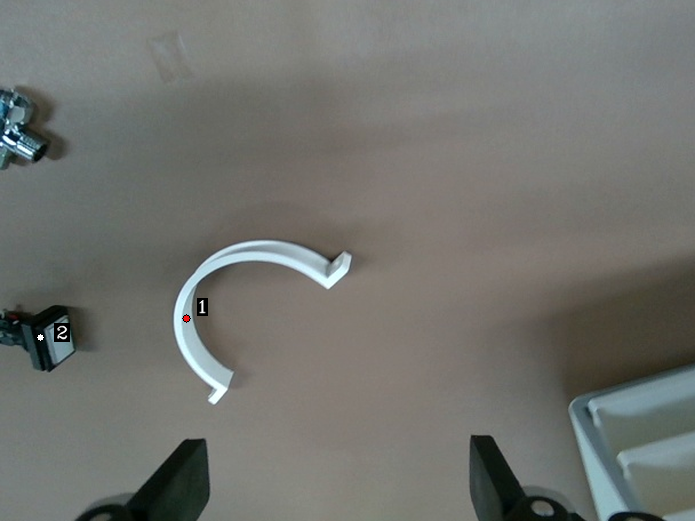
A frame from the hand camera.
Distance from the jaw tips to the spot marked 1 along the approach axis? approximately 22.8cm
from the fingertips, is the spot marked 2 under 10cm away no
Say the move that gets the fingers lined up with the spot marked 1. 15.2cm to the left and 0.7cm up
